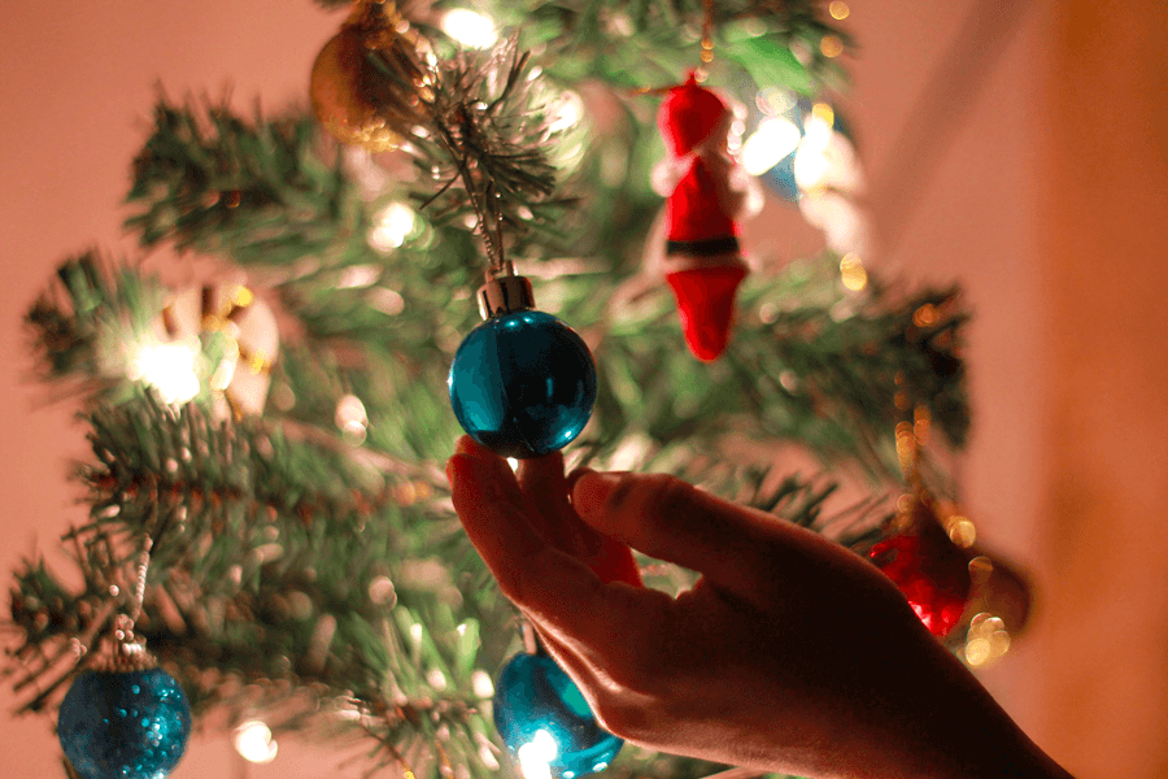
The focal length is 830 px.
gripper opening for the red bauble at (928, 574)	1.5 inches
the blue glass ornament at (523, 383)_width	1.5 inches
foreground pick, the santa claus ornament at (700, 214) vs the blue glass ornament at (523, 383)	the blue glass ornament
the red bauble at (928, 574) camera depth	11.8 inches
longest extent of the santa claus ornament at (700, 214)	4.0 inches
